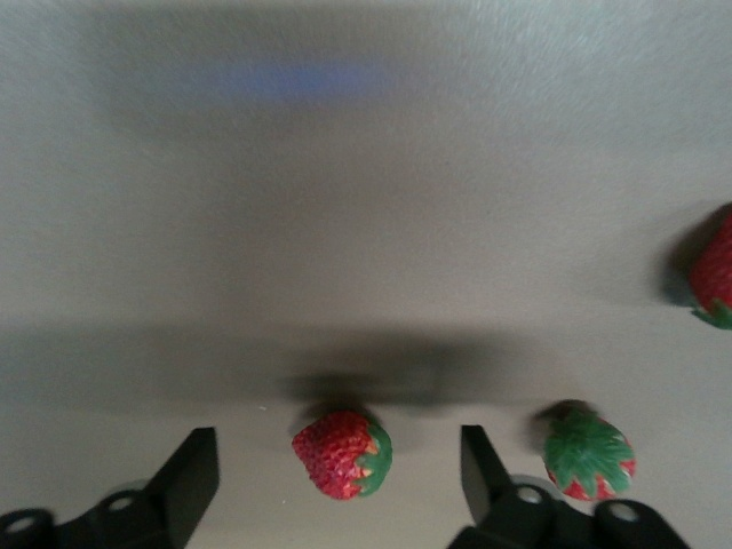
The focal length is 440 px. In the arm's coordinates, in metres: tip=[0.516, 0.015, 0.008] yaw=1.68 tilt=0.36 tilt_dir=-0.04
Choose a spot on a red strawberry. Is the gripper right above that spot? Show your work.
Red strawberry: at (710, 275)
Spot straight below the gripper: (339, 437)
Error right in the picture ≈ 0.113 m
Error up in the picture ≈ 0.068 m
Picture right, in the arm's axes = (cos(yaw), sin(yaw)) = (cos(1.68), sin(1.68)) = (-0.109, 0.994)
Picture up, in the arm's axes = (-sin(yaw), cos(yaw)) = (-0.994, -0.109)
Move = error right × picture right + error up × picture up = 0.113 × (-0.109, 0.994) + 0.068 × (-0.994, -0.109) = (-0.080, 0.105) m
Target = tip + move = (0.516, 0.015) + (-0.080, 0.105) = (0.436, 0.120) m
Length of the move = √((-0.080)² + 0.105²) = 0.132 m
Lined up (within 0.02 m)? 0.132 ≥ 0.02, so no
